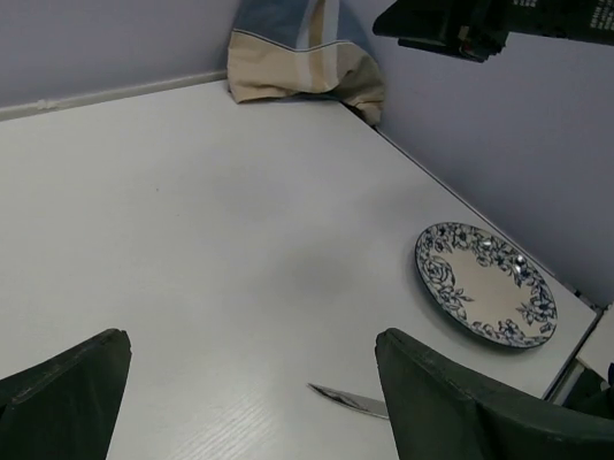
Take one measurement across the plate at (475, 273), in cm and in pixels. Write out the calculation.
True span ≈ 21.5 cm
Opposite edges: (424, 230), (547, 339)
Apparent span = sqrt((547 - 424)^2 + (339 - 230)^2) = 164 px
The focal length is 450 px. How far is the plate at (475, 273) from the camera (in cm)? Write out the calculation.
Distance = focal length * true span / apparent span = 450 * 21.5 / 164 = 59.0 cm
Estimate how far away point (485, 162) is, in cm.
76.3
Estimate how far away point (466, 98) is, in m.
0.748
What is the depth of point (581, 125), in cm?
64.7
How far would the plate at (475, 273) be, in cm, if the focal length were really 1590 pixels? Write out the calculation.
Distance = focal length * true span / apparent span = 1590 * 21.5 / 164 = 208.4 cm
